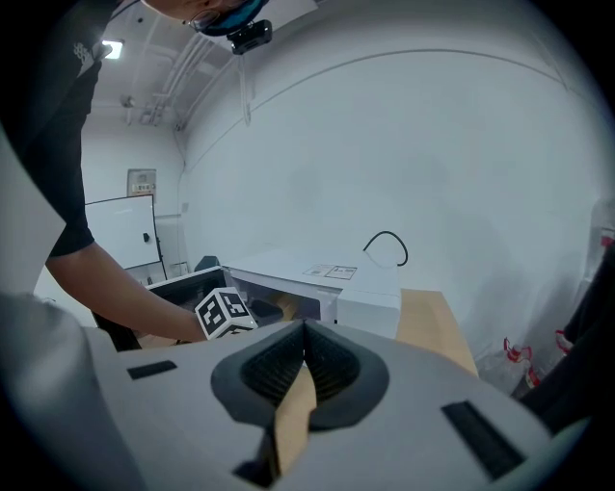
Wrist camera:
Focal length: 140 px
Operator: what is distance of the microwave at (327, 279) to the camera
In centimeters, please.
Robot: 24.8 cm
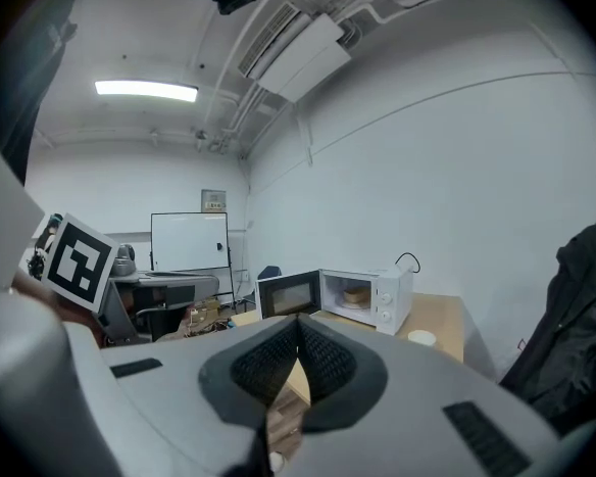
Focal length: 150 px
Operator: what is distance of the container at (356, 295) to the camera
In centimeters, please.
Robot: 74.8 cm
